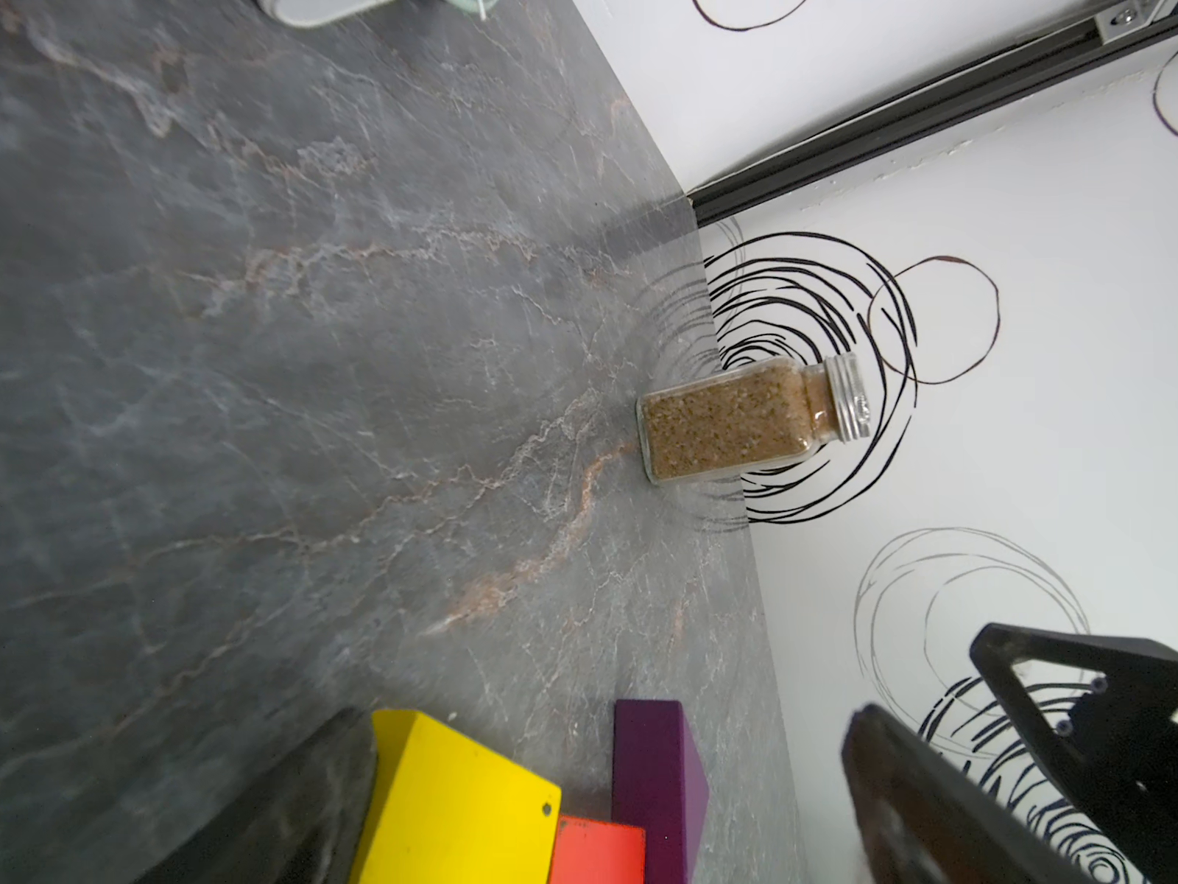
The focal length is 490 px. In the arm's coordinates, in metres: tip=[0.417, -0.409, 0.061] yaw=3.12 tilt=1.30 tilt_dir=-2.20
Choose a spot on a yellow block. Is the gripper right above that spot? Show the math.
Yellow block: at (453, 797)
Where the gripper would land: (454, 723)
Gap right in the picture: about 0.002 m
Gap up in the picture: about -0.013 m
Picture right, in the arm's axes = (cos(yaw), sin(yaw)) = (cos(3.12), sin(3.12)) = (-1.000, 0.022)
Picture up, in the arm's axes = (-sin(yaw), cos(yaw)) = (-0.022, -1.000)
Move = gap right * picture right + gap up * picture up = 0.002 * (-1.000, 0.022) + (-0.013) * (-0.022, -1.000) = (-0.002, 0.013) m
New position = tip + move = (0.417, -0.409) + (-0.002, 0.013) = (0.415, -0.396) m
Distance to move = sqrt((-0.002)^2 + 0.013^2) = 0.013 m
Lined up (within 0.02 m)? 0.013 < 0.02, so yes
